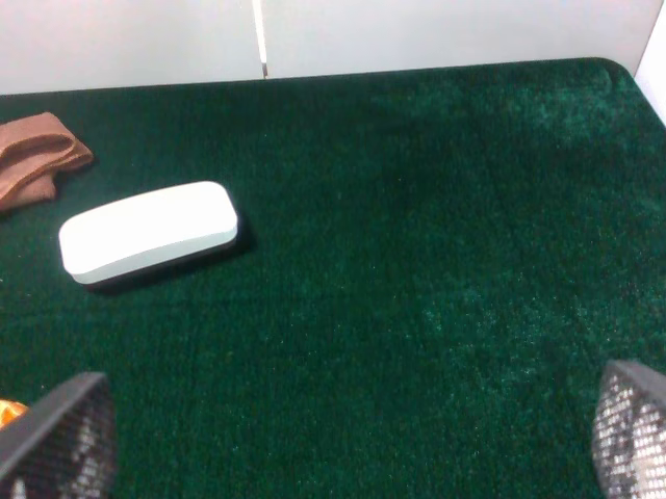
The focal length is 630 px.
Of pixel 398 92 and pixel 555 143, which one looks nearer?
pixel 555 143

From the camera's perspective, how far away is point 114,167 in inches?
22.61

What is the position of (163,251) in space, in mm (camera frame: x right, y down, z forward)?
(-129, 1, 479)

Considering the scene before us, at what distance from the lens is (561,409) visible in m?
0.41

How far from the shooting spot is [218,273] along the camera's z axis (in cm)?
48.9

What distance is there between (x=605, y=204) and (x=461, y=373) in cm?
21.4

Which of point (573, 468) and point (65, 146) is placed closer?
point (573, 468)

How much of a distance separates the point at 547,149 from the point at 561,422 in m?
0.28

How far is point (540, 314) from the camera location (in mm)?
460

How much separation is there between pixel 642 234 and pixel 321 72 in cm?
36.7

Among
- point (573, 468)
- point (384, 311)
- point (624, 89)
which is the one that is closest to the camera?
point (573, 468)

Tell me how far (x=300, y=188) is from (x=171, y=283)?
14.1cm

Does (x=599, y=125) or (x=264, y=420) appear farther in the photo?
(x=599, y=125)

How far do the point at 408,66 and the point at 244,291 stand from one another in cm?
35.3

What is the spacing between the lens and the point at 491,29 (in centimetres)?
67.5

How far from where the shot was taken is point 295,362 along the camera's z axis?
0.44 meters

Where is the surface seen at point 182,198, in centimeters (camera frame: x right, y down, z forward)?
(-12.2, -4.2, 50.6)

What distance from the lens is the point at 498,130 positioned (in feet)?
1.98

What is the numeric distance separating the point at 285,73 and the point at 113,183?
0.769 ft

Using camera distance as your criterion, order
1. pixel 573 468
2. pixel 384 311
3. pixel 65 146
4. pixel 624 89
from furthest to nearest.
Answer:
pixel 624 89 → pixel 65 146 → pixel 384 311 → pixel 573 468

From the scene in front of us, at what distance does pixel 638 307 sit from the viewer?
464 millimetres

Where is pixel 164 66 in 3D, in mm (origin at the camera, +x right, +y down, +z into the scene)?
(-181, -196, 678)

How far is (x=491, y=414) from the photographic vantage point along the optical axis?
409mm
